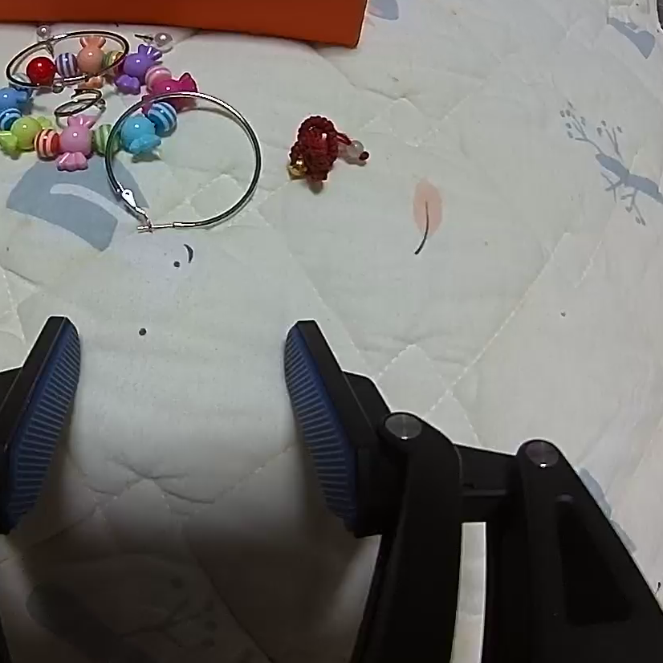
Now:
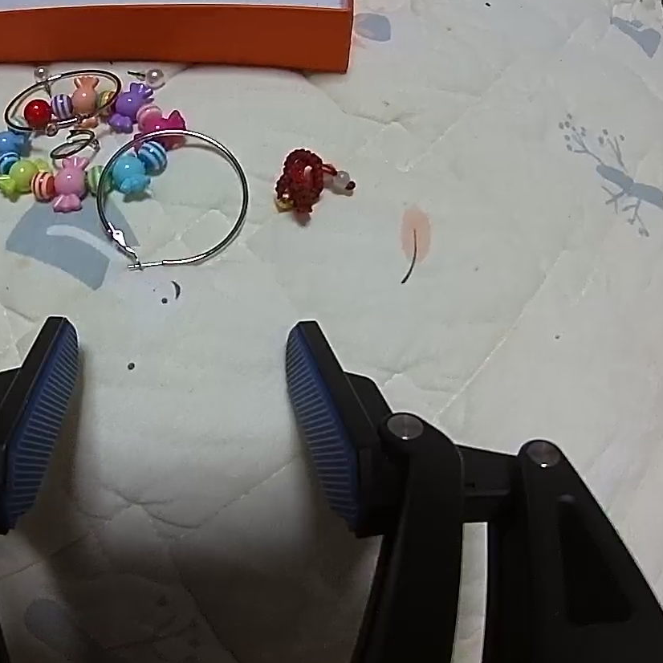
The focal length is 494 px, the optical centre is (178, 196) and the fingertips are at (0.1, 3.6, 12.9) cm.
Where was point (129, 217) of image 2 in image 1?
[138, 178]
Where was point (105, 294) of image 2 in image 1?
[113, 256]
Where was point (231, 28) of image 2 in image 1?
out of view
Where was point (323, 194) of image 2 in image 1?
[337, 163]
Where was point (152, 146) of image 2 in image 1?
[163, 107]
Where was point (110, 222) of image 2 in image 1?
[119, 181]
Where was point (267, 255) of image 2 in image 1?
[279, 223]
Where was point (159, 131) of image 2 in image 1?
[169, 93]
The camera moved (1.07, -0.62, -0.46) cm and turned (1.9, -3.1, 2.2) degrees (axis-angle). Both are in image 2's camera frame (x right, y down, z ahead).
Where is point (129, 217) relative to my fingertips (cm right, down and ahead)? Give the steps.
Same point in image 1: (138, 178)
Lens distortion: small
Without the rotation = (138, 178) rotated by (-1.9, 3.1, -2.2) degrees = (164, 195)
Shift in x = 164 − 129 = 35 px
Pixels from centre = 164 − 178 = -14 px
Depth = (focal length × move right − pixels from centre × move ahead) / shift = (494 × 1.07 − (-14) × (-0.46)) / 35 = (528.58 − 6.44) / 35 = 522.14 / 35 = 14.9 cm
Right of the camera = (x − centre x) × depth / focal length = (129 − 178) × 14.9 / 494 = -1.5 cm
Down from the camera = (y − centre y) × depth / focal length = (217 − 196) × 14.9 / 494 = 0.6 cm
From the fingertips = (right, down, depth) − fingertips = (-1.5, 0.6, 14.9) − (0.1, 3.6, 12.9) = (-1.6, -3.0, 2.0) cm
If I closed now, would that point be between the fingertips? no
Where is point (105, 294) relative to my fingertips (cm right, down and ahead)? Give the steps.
Same point in image 1: (113, 256)
Lens distortion: small
Without the rotation = (113, 256) rotated by (-1.9, 3.1, -2.2) degrees = (142, 274)
Shift in x = 142 − 105 = 37 px
Pixels from centre = 142 − 178 = -36 px
Depth = (focal length × move right − pixels from centre × move ahead) / shift = (494 × 1.07 − (-36) × (-0.46)) / 37 = (528.58 − 16.56) / 37 = 512.02 / 37 = 13.8 cm
Right of the camera = (x − centre x) × depth / focal length = (105 − 178) × 13.8 / 494 = -2.0 cm
Down from the camera = (y − centre y) × depth / focal length = (294 − 196) × 13.8 / 494 = 2.7 cm
From the fingertips = (right, down, depth) − fingertips = (-2.0, 2.7, 13.8) − (0.1, 3.6, 12.9) = (-2.1, -0.9, 0.9) cm
If I closed now, would that point be between the fingertips? maybe
